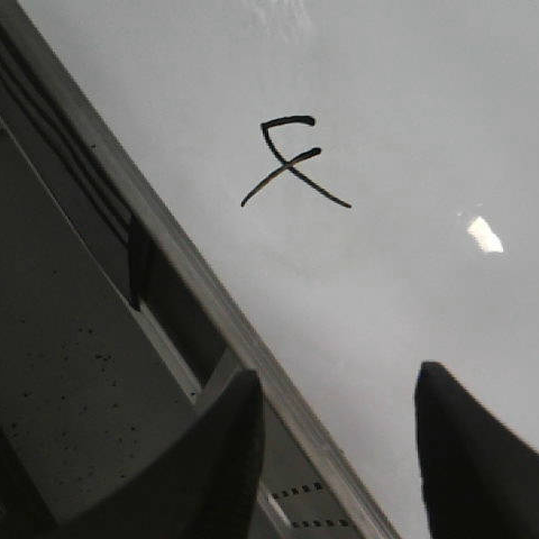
Question: Is the whiteboard at pixel (508, 143) leftwards compared to the claw?
Answer: no

Question: In the tool frame, what's the up-or-down component of the offset to the whiteboard at pixel (508, 143) from the tool axis?
Answer: 2.9 cm up

Question: how far do the fingers have to go forward to get to the whiteboard at pixel (508, 143)
Answer: 17.0 cm

